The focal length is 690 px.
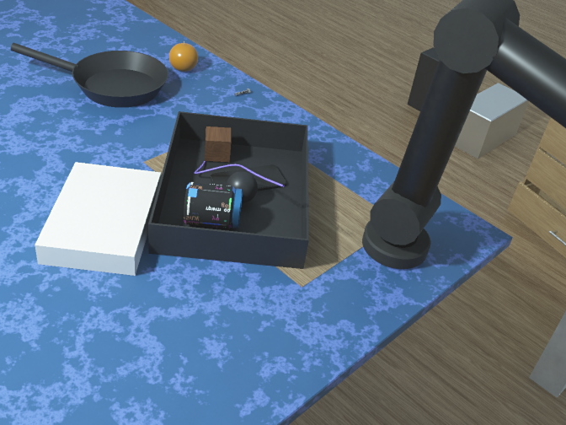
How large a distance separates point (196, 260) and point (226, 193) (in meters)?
0.14

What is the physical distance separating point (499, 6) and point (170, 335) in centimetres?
75.2

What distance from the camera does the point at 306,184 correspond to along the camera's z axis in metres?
1.42

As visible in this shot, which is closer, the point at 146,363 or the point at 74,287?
the point at 146,363

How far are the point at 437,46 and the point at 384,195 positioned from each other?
1.076 feet

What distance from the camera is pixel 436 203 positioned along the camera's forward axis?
134.4 centimetres

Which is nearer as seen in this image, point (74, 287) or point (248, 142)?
point (74, 287)

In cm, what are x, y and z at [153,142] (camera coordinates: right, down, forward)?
(-30.2, -16.2, 160.4)

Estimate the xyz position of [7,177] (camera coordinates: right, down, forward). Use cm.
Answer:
(-58.4, -7.4, 144.7)

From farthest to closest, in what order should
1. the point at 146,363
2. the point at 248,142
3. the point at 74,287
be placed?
the point at 248,142 → the point at 74,287 → the point at 146,363

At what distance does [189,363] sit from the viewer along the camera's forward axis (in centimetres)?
113.4

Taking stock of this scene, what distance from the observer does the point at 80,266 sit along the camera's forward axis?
1.26 metres

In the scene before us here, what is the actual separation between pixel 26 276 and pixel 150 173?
0.33m

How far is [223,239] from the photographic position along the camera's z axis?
129.0cm

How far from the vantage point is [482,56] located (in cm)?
105.6

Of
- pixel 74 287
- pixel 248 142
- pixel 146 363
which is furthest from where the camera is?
pixel 248 142

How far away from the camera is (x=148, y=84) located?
1796 millimetres

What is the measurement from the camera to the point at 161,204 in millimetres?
1400

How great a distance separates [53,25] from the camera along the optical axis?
2.00 metres

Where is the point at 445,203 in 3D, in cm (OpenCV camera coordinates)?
(36.5, -2.0, 155.1)

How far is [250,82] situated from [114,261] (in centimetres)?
79.7

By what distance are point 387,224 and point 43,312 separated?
64.6 centimetres
